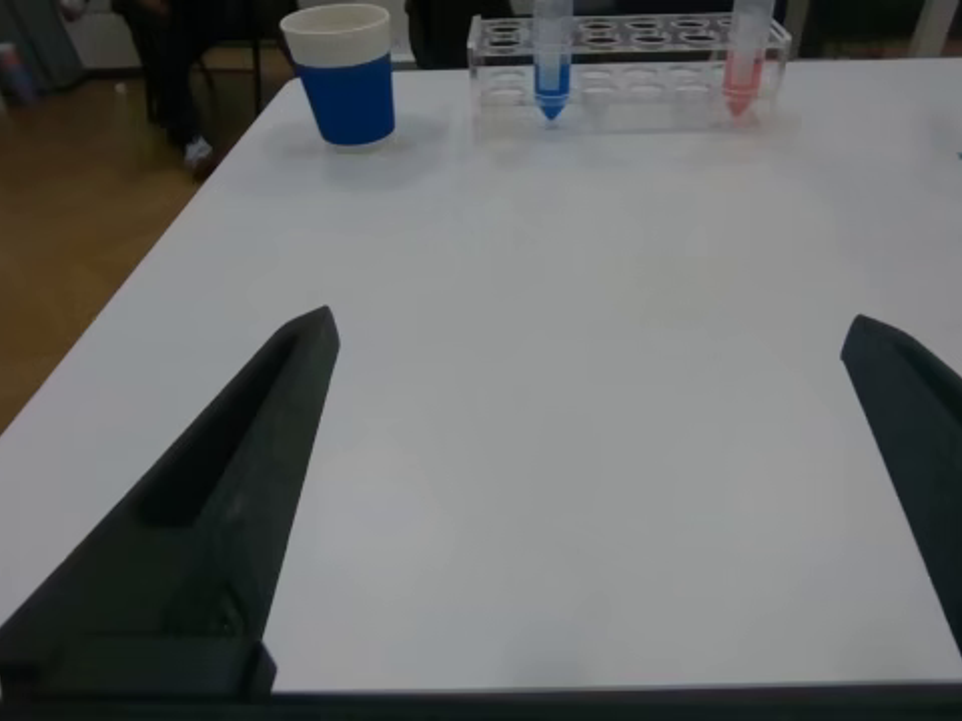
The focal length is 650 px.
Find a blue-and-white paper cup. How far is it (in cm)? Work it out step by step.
Position in the image: (329, 59)
Edge pixels: (299, 78), (389, 74)
Size in pixels = sqrt((389 - 299)**2 + (78 - 74)**2) = 90 px
Real size ~ 6.4 cm
Depth = focal length * real size / size in pixels = 650 * 6.4 / 90 = 46.2 cm
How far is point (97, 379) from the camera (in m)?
0.324
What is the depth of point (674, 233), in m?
0.408
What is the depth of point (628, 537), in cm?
25.1
